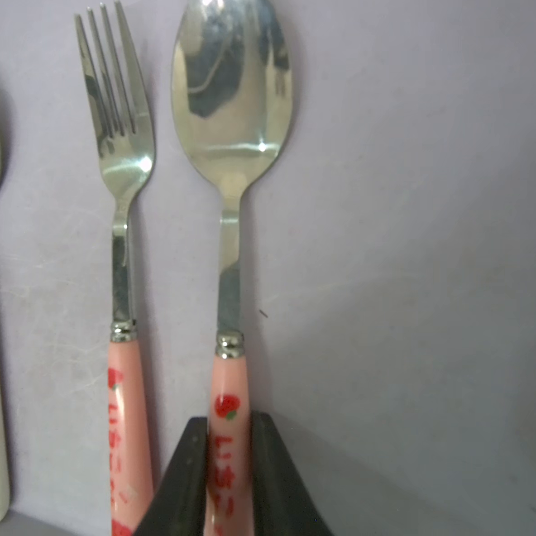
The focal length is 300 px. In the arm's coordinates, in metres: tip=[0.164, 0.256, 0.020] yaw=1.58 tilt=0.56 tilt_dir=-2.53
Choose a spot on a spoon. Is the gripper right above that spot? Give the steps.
Spoon: at (230, 87)
Where the gripper would land: (227, 433)
Gap right in the picture: about 0.002 m
Gap up in the picture: about 0.098 m
Picture right, in the arm's axes = (cos(yaw), sin(yaw)) = (cos(1.58), sin(1.58)) = (-0.009, 1.000)
Picture up, in the arm's axes = (-sin(yaw), cos(yaw)) = (-1.000, -0.009)
Move = gap right * picture right + gap up * picture up = 0.002 * (-0.009, 1.000) + 0.098 * (-1.000, -0.009) = (-0.098, 0.001) m
Goal = tip + move = (0.164, 0.256) + (-0.098, 0.001) = (0.066, 0.257) m
Distance to move = sqrt((-0.098)^2 + 0.001^2) = 0.098 m
Lined up (within 0.02 m)? 0.098 >= 0.02, so no
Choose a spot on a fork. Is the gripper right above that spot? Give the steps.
Fork: at (119, 133)
Where the gripper would land: (227, 433)
Gap right in the picture: about -0.040 m
Gap up in the picture: about 0.091 m
Picture right, in the arm's axes = (cos(yaw), sin(yaw)) = (cos(1.58), sin(1.58)) = (-0.009, 1.000)
Picture up, in the arm's axes = (-sin(yaw), cos(yaw)) = (-1.000, -0.009)
Move = gap right * picture right + gap up * picture up = -0.040 * (-0.009, 1.000) + 0.091 * (-1.000, -0.009) = (-0.091, -0.041) m
Goal = tip + move = (0.164, 0.256) + (-0.091, -0.041) = (0.073, 0.215) m
Distance to move = sqrt((-0.091)^2 + (-0.041)^2) = 0.100 m
Lined up (within 0.02 m)? 0.100 >= 0.02, so no
